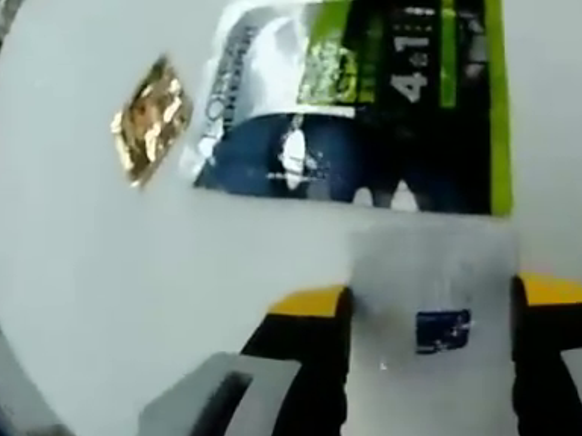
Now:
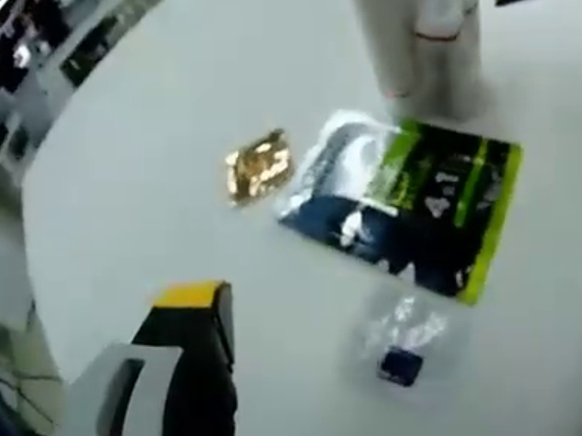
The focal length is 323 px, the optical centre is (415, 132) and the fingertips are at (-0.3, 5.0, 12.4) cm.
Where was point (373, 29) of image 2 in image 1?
out of view
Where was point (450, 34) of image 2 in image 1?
out of view
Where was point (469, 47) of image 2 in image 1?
out of view
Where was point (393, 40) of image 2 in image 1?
out of view
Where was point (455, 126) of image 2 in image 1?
out of view
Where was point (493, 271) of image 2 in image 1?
[518, 162]
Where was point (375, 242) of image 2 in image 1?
[336, 168]
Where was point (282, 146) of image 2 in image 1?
[170, 78]
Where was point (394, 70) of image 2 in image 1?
out of view
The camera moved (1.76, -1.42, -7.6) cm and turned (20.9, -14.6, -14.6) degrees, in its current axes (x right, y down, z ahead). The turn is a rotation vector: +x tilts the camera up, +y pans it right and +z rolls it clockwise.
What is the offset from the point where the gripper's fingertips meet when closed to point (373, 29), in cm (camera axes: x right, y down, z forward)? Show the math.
In image 1: out of view, so can't triangulate
Depth: about 19.2 cm
Right of the camera: about -2.6 cm
Down from the camera: about -6.4 cm
From the fingertips = (right, down, depth) - fingertips = (-2.6, -6.4, 19.2) - (-0.3, 5.0, 12.4) = (-2.3, -11.4, 6.8) cm
If I closed now, would that point be between the fingertips? no
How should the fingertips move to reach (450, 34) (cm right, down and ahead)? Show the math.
In image 1: out of view, so can't triangulate
Depth: about 19.3 cm
Right of the camera: about 2.2 cm
Down from the camera: about -6.1 cm
From the fingertips = (right, down, depth) - fingertips = (2.2, -6.1, 19.3) - (-0.3, 5.0, 12.4) = (2.5, -11.1, 6.9) cm
If I closed now, would that point be between the fingertips? no
